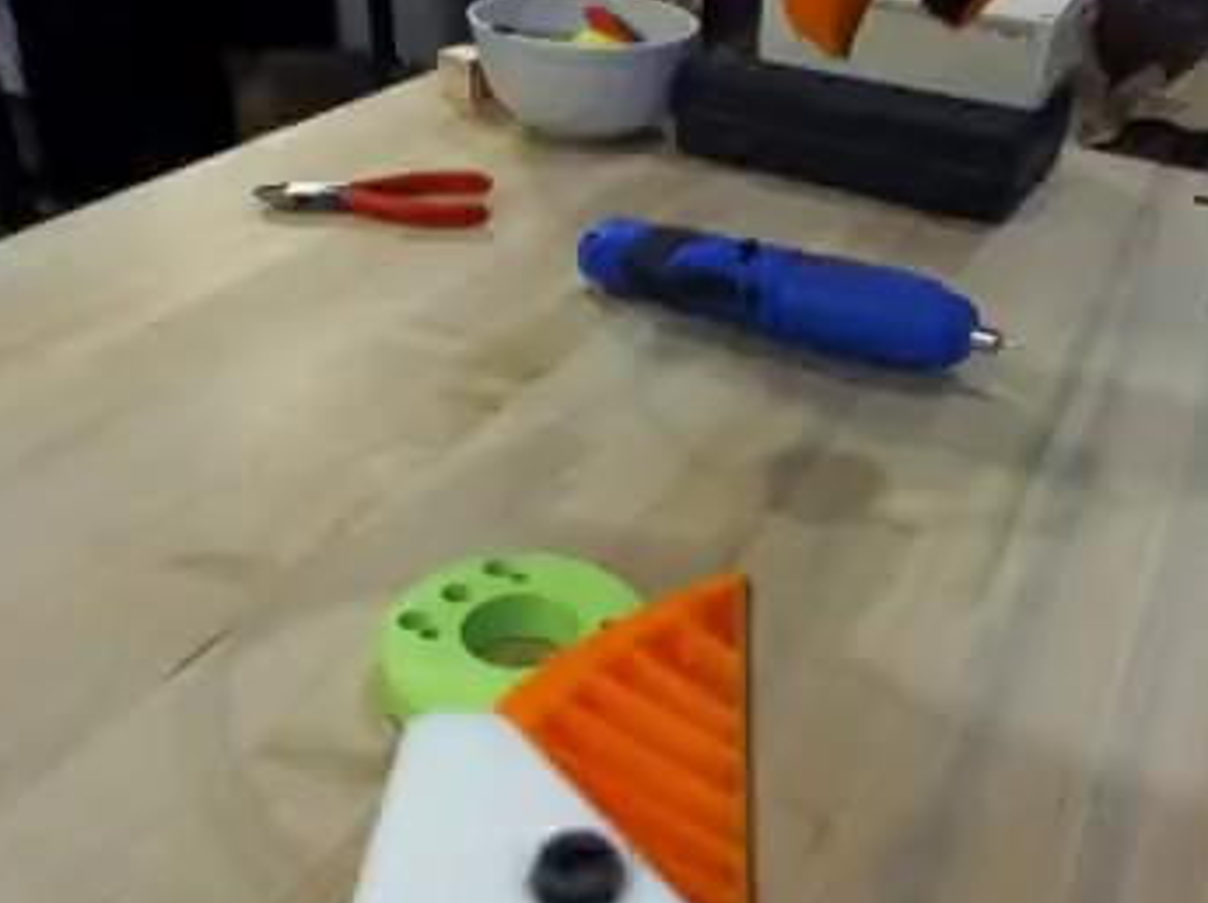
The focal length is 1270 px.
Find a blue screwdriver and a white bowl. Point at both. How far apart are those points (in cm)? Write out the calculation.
Blue screwdriver: at (782, 292), depth ≈ 61.0 cm
White bowl: at (579, 54), depth ≈ 79.1 cm
Gap in the image plane ≈ 22.2 cm
Depth gap = 79.1 - 61.0 = 18.1 cm
Total distance = √(gap in the image plane² + depth gap²) = √(22.2² + 18.1²) = 28.6 cm
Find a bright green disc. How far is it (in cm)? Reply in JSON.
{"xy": [495, 624], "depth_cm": 42.3}
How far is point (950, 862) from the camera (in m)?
0.37
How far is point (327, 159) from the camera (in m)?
0.80
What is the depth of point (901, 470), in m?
0.55
